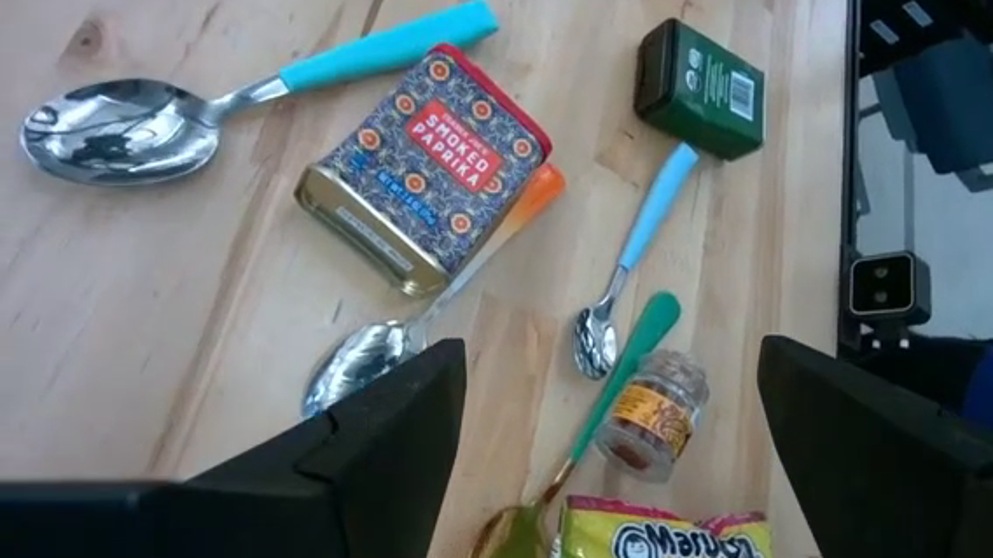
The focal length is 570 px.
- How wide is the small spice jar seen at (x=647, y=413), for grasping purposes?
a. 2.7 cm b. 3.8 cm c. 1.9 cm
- b.
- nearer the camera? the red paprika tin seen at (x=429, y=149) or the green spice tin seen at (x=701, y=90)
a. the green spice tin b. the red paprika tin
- b.
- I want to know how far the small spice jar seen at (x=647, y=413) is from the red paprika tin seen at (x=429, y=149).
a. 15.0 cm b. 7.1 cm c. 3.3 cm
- a.
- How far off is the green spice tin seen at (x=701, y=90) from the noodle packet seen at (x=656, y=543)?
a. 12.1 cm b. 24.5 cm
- b.
